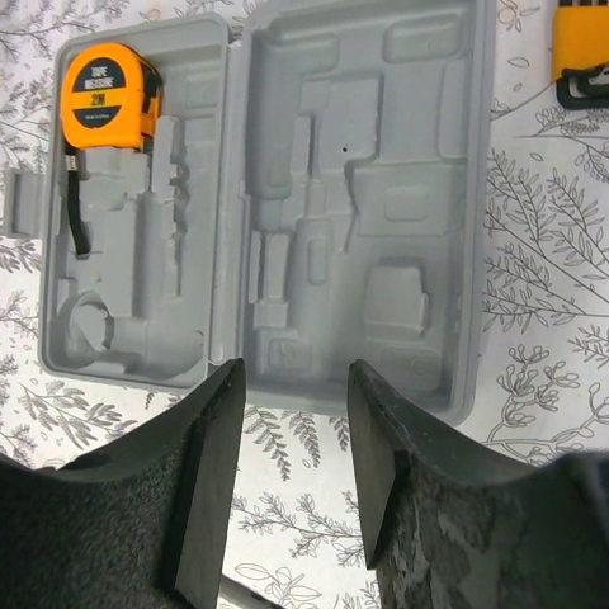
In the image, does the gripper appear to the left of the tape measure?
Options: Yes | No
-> No
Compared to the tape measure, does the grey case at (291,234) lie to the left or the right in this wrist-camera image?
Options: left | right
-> right
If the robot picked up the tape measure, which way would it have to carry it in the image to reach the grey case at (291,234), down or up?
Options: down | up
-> down
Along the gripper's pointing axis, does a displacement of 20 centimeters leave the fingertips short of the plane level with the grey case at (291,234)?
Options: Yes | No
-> No
